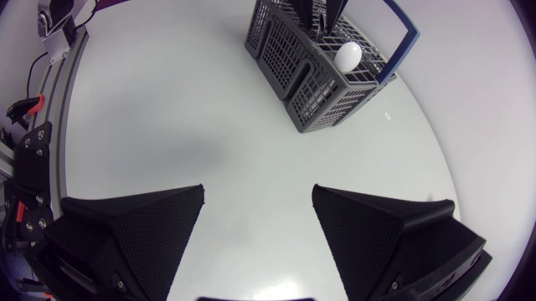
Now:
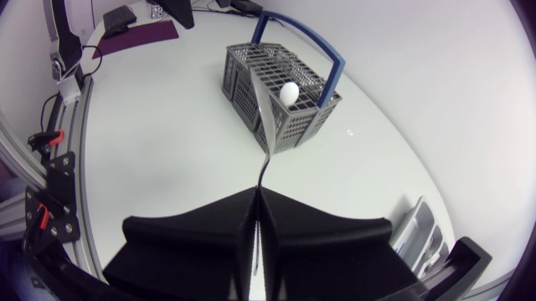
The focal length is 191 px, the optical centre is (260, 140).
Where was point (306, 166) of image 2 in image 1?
[344, 152]
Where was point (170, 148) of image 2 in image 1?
[172, 115]
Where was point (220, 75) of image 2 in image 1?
[244, 28]
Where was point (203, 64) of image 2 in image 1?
[222, 16]
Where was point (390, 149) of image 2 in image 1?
[422, 142]
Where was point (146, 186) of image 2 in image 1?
[138, 167]
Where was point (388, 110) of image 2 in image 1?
[420, 98]
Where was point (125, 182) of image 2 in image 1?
[111, 160]
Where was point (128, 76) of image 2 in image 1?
[130, 27]
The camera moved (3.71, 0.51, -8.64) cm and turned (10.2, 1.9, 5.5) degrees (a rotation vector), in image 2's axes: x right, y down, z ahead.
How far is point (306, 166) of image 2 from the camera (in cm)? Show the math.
Same point in image 1: (344, 152)
Lens distortion: too large to triangulate
Depth by eye ≈ 37.3 cm
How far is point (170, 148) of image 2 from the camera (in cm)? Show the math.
Same point in image 1: (172, 115)
Lens distortion: too large to triangulate
Depth by eye ≈ 32.3 cm
